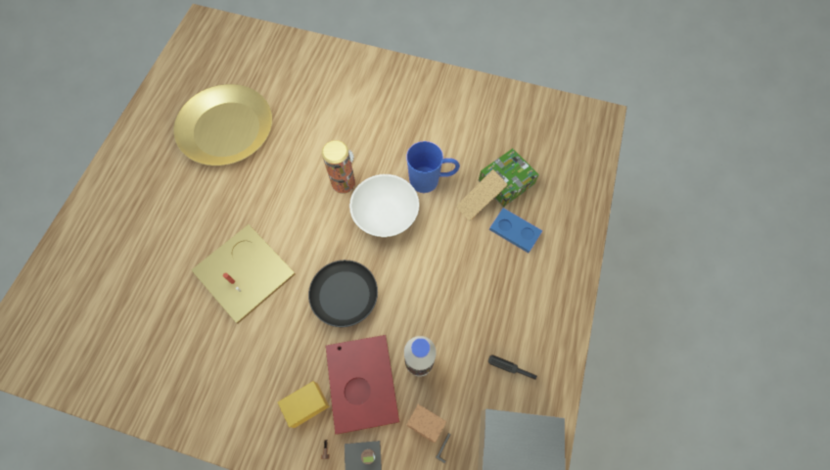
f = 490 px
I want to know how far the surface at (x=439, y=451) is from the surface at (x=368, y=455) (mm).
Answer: ~126 mm
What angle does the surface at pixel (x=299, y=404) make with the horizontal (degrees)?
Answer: ~0°
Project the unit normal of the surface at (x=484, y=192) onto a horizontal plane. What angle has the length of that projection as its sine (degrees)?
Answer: ~29°
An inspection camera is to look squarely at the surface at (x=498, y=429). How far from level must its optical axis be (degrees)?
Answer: ~90°
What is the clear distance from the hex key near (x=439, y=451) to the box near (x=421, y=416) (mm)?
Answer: ~16 mm
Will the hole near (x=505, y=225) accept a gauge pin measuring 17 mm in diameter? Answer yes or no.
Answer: Yes
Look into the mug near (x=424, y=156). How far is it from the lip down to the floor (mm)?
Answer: ~93 mm
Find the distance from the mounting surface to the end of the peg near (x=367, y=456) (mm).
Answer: ~15 mm
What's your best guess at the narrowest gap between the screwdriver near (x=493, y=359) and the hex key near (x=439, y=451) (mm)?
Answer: ~144 mm
